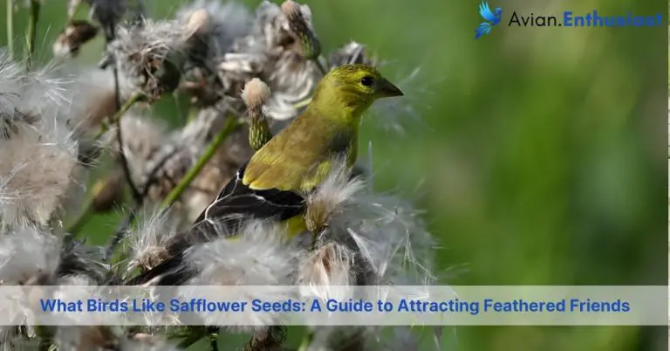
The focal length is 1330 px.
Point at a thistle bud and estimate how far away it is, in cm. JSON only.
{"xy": [256, 112], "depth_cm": 46.4}
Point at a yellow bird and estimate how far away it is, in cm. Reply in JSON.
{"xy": [285, 164], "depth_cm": 45.7}
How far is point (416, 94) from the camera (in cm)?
52.0
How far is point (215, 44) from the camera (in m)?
0.49
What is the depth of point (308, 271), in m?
0.41
